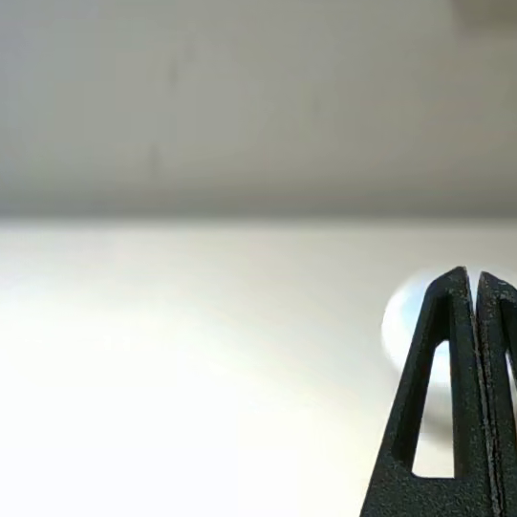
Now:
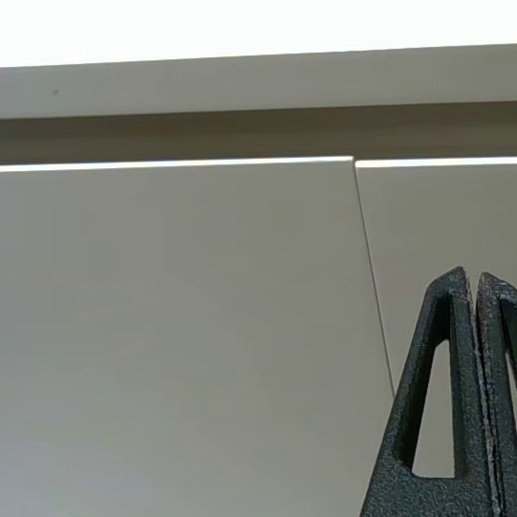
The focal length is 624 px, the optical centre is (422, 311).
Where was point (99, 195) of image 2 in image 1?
out of view
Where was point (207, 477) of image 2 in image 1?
out of view
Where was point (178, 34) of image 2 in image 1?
out of view
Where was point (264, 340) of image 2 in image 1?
out of view
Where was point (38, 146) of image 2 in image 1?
out of view
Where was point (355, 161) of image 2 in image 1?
out of view
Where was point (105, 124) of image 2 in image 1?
out of view
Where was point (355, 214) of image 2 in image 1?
out of view
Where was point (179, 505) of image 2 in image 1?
out of view
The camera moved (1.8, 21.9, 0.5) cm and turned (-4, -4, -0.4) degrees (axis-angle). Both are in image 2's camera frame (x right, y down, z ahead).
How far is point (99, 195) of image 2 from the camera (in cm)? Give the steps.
In image 1: out of view, so can't triangulate
Depth ≈ 30.0 cm
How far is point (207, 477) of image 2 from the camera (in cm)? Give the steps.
In image 1: out of view, so can't triangulate
Depth ≈ 47.1 cm
